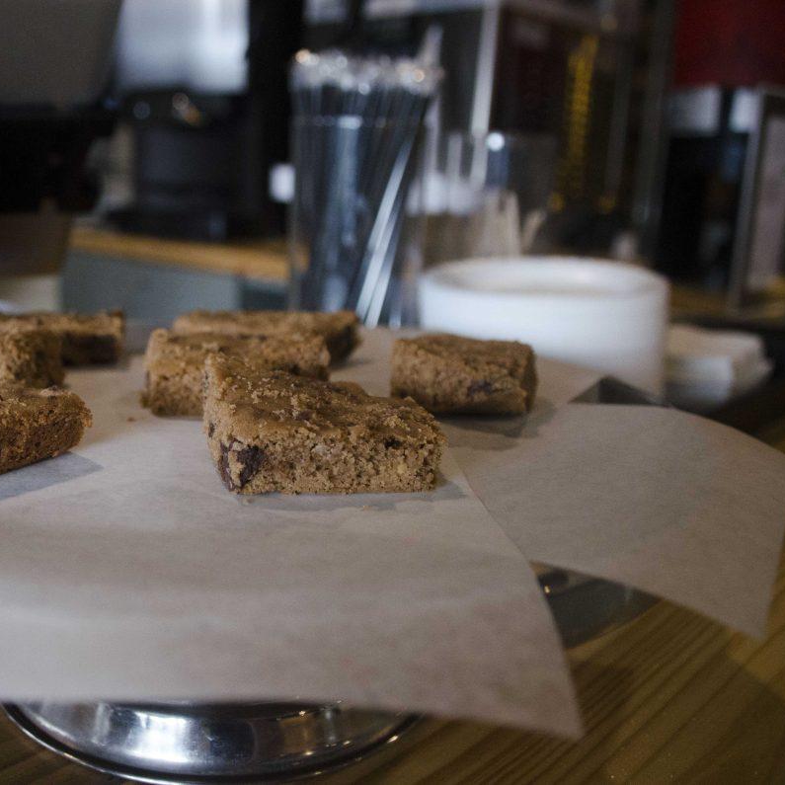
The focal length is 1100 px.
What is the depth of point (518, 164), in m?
0.69
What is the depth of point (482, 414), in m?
0.41
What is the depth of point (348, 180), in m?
0.63
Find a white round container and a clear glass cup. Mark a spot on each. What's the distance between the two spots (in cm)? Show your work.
White round container: pixel (556, 311), depth ~ 48.6 cm
Clear glass cup: pixel (353, 214), depth ~ 64.0 cm
Difference across the image ~ 9.9 cm
Depth difference = 64.0 - 48.6 = 15.4 cm
Distance = sqrt(difference across the image**2 + depth difference**2) = sqrt(9.9**2 + 15.4**2) = 18.3 cm
